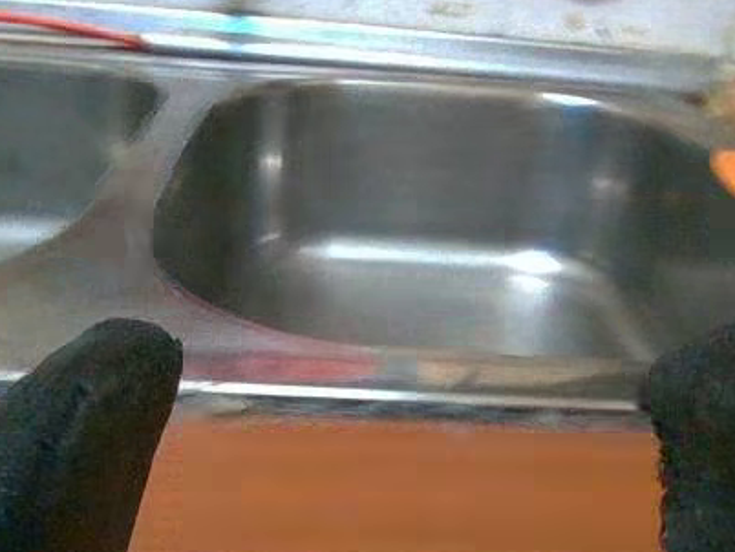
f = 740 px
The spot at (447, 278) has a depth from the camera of 588mm.
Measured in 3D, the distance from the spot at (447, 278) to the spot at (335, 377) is 389mm.
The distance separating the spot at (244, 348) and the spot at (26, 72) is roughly 421mm.
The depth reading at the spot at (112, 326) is 92mm.
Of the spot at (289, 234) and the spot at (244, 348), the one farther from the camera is the spot at (289, 234).
